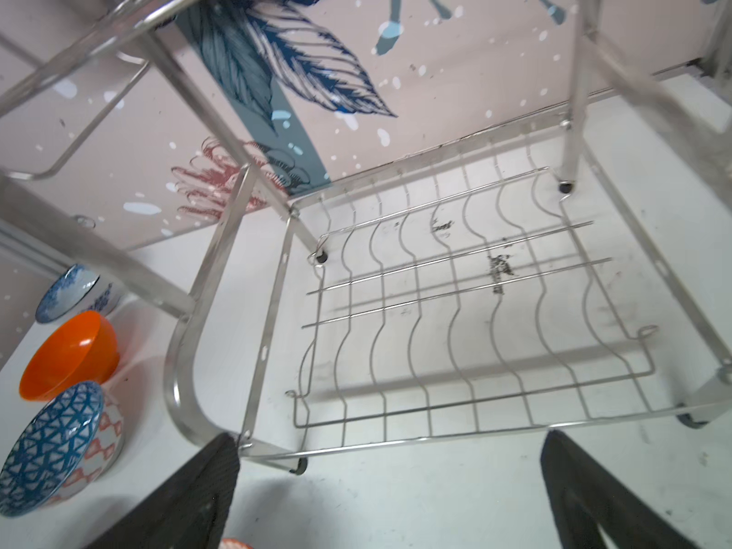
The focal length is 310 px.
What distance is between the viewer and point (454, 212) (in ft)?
1.244

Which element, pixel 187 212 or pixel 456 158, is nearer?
pixel 456 158

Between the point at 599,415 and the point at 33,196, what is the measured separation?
0.358 meters

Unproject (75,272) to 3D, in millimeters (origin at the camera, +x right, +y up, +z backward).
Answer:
(-490, 4, -567)

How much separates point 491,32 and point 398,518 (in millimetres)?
508

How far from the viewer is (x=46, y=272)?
0.717 meters

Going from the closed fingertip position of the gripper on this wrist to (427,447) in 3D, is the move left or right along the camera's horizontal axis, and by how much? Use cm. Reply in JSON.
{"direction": "right", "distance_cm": 4.5}

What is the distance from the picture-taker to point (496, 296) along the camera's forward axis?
0.298 meters

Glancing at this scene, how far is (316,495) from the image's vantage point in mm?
270

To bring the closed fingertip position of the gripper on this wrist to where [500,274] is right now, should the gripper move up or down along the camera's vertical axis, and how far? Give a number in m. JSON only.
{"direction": "up", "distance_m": 0.049}

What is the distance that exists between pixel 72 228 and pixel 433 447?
269 millimetres

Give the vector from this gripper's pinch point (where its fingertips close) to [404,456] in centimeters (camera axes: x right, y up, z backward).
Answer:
(2.6, -9.3, -16.3)

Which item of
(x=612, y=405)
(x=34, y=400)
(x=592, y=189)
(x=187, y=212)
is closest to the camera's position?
(x=612, y=405)

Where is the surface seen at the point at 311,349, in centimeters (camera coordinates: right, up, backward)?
(-5.8, -7.8, -35.2)

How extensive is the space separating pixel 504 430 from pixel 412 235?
8.84 inches

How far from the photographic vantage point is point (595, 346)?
241 millimetres

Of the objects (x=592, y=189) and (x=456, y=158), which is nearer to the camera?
(x=592, y=189)

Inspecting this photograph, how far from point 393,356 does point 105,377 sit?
1.335 ft

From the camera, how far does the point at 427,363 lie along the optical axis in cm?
29.0

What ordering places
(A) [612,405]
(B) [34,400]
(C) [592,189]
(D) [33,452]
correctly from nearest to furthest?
(A) [612,405], (C) [592,189], (D) [33,452], (B) [34,400]

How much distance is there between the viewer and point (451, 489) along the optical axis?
233 millimetres

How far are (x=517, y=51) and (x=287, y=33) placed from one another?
0.993 feet

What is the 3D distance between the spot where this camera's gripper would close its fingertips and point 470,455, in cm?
18.4

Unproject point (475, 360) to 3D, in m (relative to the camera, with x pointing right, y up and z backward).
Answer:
(0.100, -0.073, -0.274)

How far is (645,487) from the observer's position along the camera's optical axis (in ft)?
0.621

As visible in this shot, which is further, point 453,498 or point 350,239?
point 350,239

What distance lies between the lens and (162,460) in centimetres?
34.8
